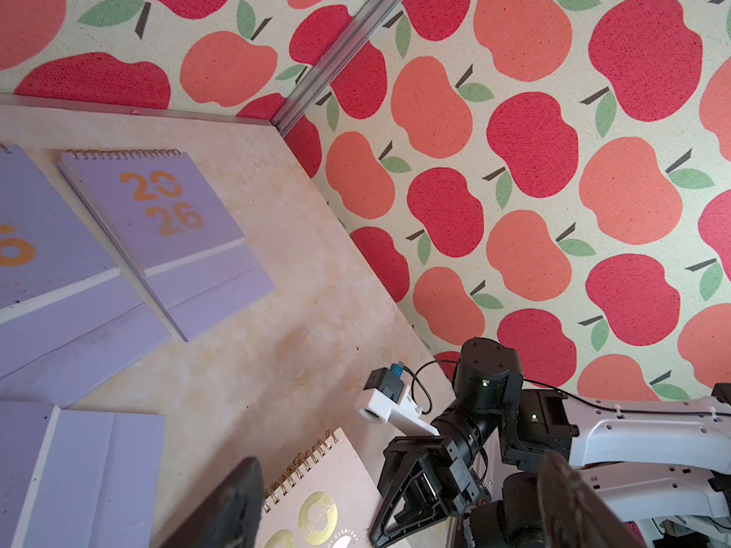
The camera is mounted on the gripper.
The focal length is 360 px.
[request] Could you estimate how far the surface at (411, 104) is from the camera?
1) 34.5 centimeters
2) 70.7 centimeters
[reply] 2) 70.7 centimeters
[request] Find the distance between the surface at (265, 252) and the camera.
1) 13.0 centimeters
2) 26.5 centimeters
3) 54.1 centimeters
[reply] 3) 54.1 centimeters
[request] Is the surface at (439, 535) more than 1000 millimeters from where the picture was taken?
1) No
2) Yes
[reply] 1) No
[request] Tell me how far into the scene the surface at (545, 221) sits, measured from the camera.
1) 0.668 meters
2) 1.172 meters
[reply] 1) 0.668 meters
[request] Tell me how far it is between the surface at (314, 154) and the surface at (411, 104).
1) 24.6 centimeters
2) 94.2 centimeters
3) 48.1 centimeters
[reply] 1) 24.6 centimeters
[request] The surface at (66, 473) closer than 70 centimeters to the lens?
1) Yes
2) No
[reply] 1) Yes
